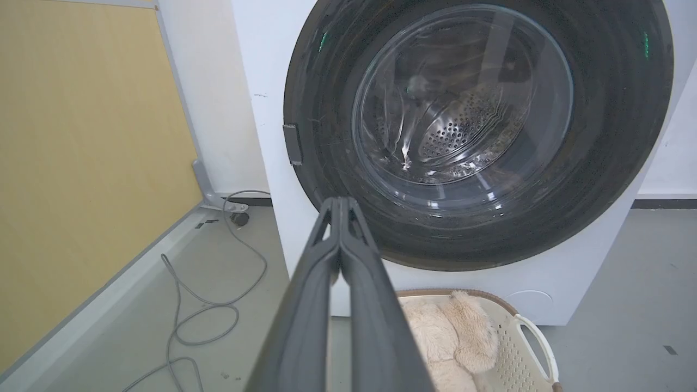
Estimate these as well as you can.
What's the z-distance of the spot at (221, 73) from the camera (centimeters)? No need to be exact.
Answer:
94 centimeters.
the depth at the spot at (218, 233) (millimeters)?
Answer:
1036 millimeters.
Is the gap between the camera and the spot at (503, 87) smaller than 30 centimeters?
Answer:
No.
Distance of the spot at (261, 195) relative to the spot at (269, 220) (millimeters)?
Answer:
135 millimeters.
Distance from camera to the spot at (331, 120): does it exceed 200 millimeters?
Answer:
Yes.
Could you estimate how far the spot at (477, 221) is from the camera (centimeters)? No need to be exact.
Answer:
44 centimeters.
